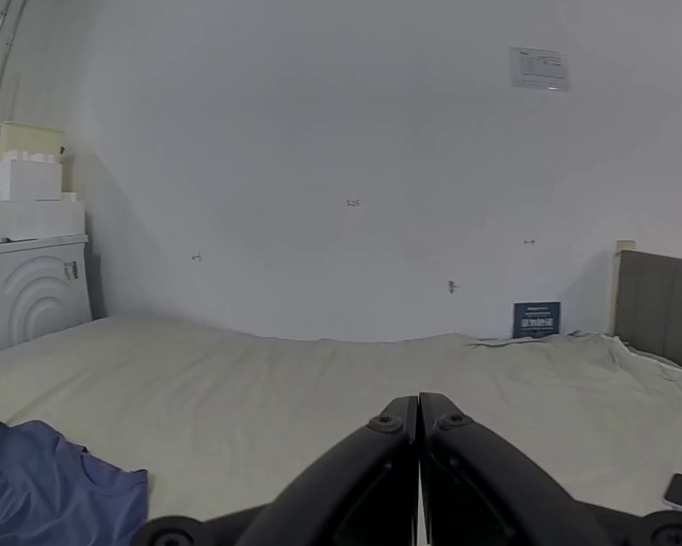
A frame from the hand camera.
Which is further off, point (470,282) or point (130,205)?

point (130,205)

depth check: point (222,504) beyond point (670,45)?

no

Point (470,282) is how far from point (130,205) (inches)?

57.3 inches

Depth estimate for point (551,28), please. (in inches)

36.4 inches

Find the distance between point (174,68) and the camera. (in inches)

50.6 inches

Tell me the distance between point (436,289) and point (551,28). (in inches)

42.5 inches

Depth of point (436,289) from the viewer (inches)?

45.9 inches

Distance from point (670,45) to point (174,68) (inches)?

83.9 inches

